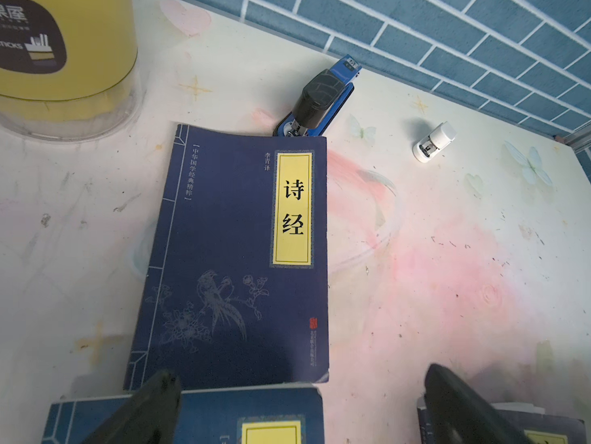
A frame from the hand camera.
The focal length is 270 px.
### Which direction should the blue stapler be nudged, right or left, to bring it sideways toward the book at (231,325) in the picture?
left

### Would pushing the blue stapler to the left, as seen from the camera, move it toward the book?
yes

